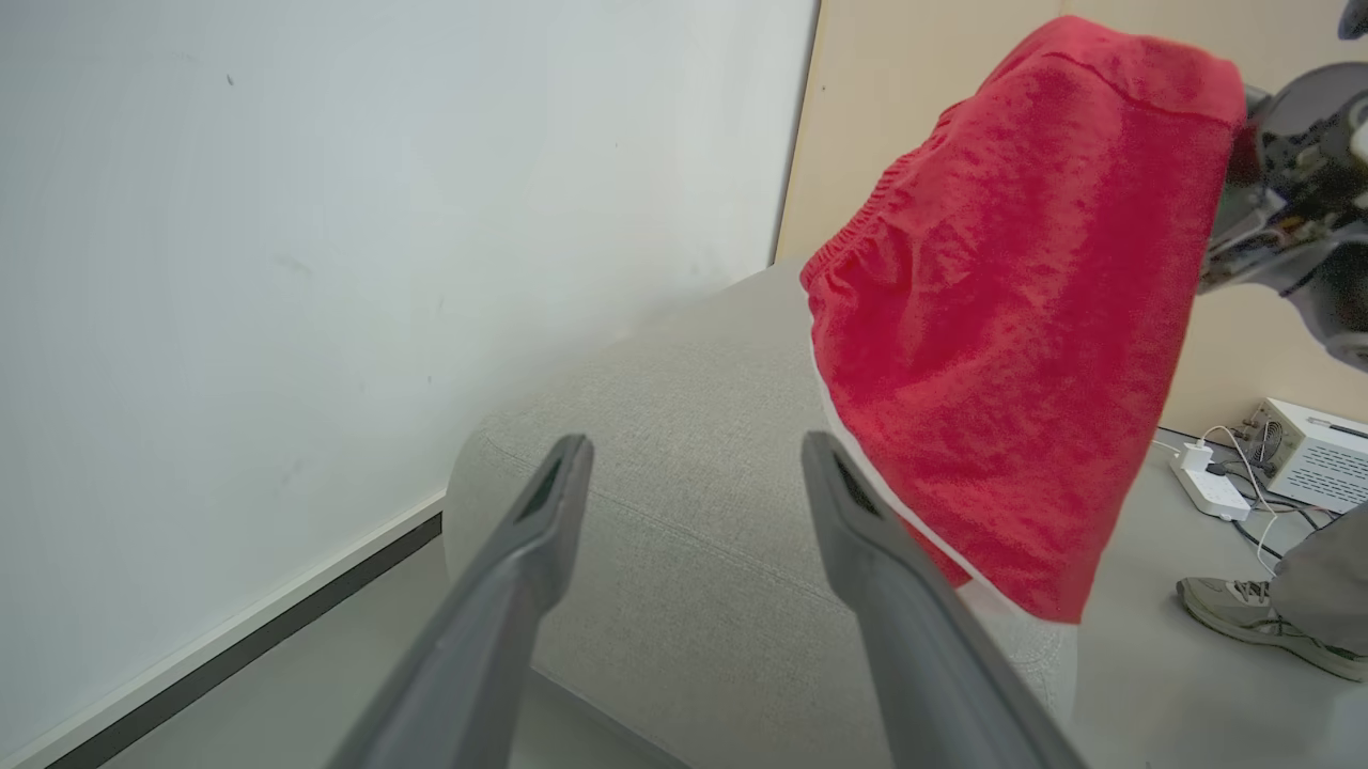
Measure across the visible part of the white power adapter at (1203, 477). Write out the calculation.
Physical size ~ 20.0 cm
Opposite edges: (1183, 447), (1232, 520)
Size in pixels = sqrt((1232 - 1183)**2 + (520 - 447)**2) = 88 px
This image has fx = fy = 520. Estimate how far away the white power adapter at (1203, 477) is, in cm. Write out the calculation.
Depth = focal length * physical size / size in pixels = 520 * 20.0 / 88 = 118.2 cm
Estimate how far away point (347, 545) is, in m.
0.67
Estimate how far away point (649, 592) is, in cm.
40.9
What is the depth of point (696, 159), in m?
1.12
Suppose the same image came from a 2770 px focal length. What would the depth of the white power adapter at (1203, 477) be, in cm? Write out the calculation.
Depth = focal length * physical size / size in pixels = 2770 * 20.0 / 88 = 629.5 cm
